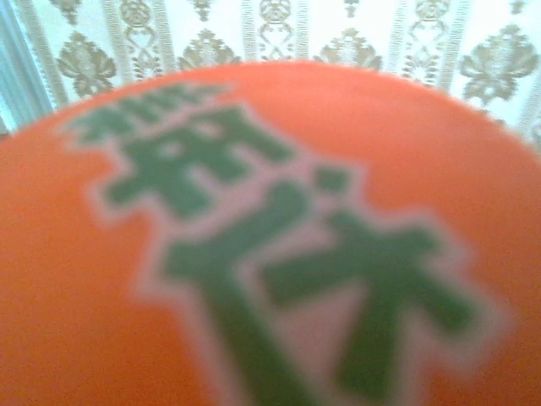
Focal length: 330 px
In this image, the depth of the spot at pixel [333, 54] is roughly 13 inches.
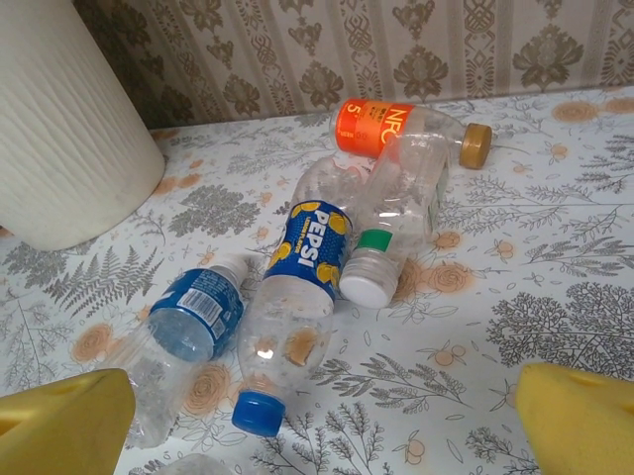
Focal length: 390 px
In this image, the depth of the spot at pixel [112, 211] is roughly 19 inches.
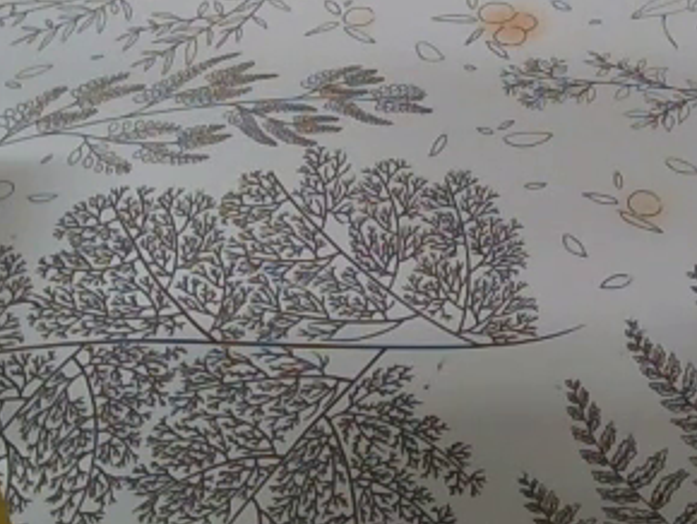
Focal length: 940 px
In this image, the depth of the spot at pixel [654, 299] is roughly 7 inches.
